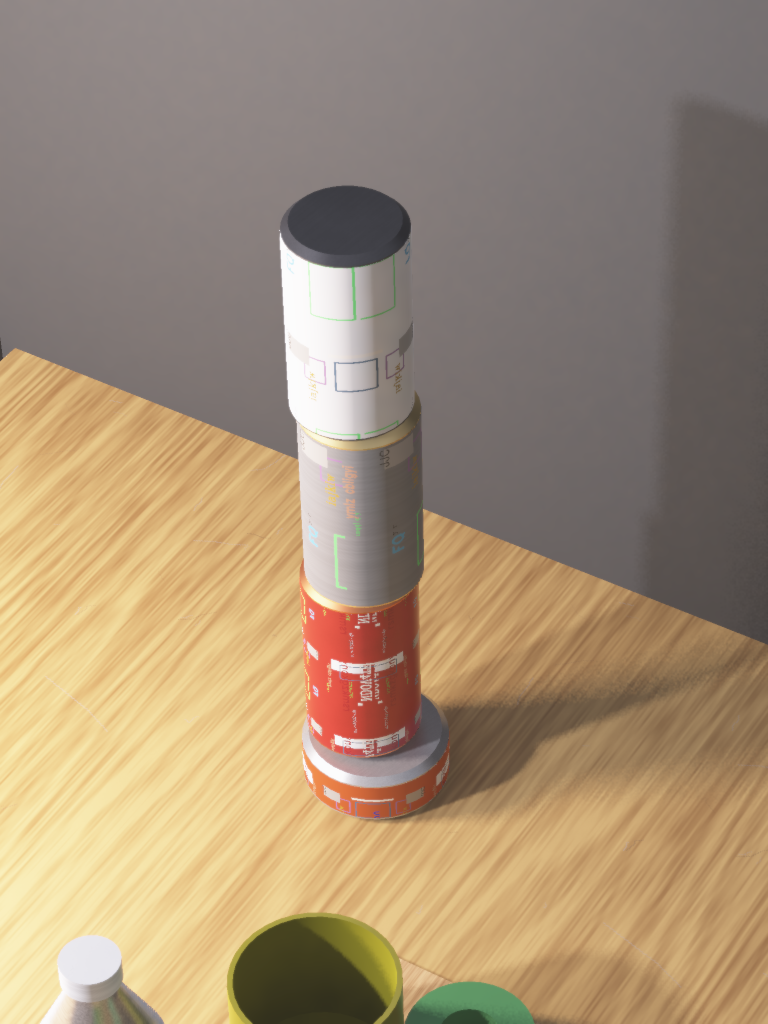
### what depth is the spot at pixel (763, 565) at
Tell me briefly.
1.96 meters.

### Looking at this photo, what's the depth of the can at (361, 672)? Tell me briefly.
The camera is 1.83 meters from the can at (361, 672).

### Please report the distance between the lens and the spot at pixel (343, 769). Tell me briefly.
The camera is 1.88 meters from the spot at pixel (343, 769).

